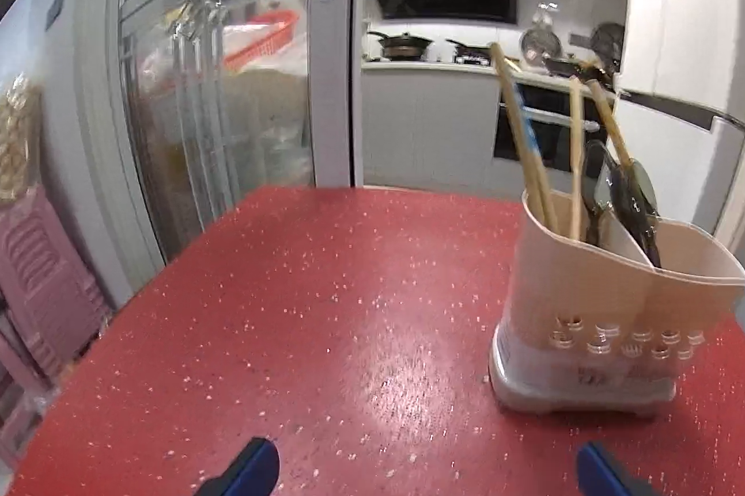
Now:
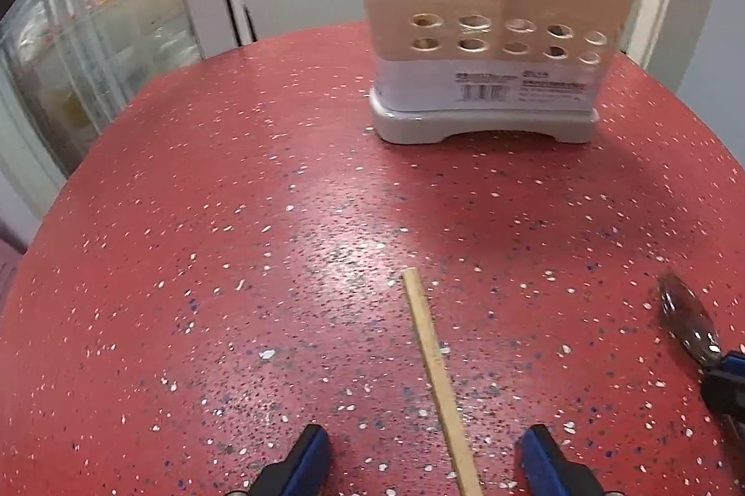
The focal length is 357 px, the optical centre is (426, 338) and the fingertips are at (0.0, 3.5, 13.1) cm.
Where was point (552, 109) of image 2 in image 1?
[642, 393]
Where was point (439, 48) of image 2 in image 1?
[573, 344]
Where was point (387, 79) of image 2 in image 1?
[521, 357]
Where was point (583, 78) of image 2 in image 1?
[675, 368]
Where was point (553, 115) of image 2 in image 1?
[641, 398]
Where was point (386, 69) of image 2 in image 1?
[525, 351]
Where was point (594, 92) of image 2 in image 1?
[679, 373]
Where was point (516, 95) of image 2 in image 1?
[618, 383]
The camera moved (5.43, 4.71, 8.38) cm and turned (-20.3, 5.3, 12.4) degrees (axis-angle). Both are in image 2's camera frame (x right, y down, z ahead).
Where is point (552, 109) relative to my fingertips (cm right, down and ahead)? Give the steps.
Same point in image 1: (642, 393)
Lens distortion: too large to triangulate
Depth by eye ≈ 15.2 cm
Right of the camera ≈ 6.7 cm
Down from the camera ≈ -12.1 cm
Offset = (right, down, depth) − fingertips = (6.7, -12.1, 15.2) − (0.0, 3.5, 13.1) = (6.7, -15.6, 2.1) cm
Would the fingertips close on that exact spot? no
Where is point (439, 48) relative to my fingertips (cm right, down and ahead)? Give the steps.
Same point in image 1: (573, 344)
Lens distortion: too large to triangulate
Depth by eye ≈ 11.6 cm
Right of the camera ≈ 0.6 cm
Down from the camera ≈ -12.6 cm
Offset = (right, down, depth) − fingertips = (0.6, -12.6, 11.6) − (0.0, 3.5, 13.1) = (0.6, -16.1, -1.5) cm
Would the fingertips close on that exact spot? no
